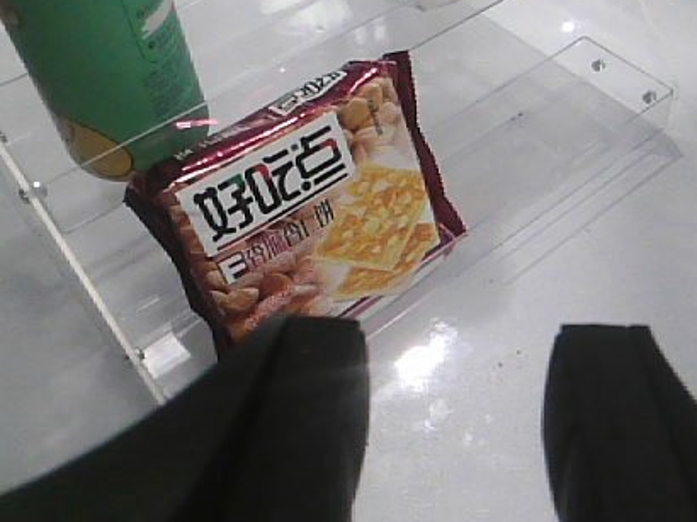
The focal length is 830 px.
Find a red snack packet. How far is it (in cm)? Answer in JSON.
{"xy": [313, 209], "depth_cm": 39.1}
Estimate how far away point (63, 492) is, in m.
0.073
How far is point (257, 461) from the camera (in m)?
0.085
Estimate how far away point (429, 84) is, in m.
0.585
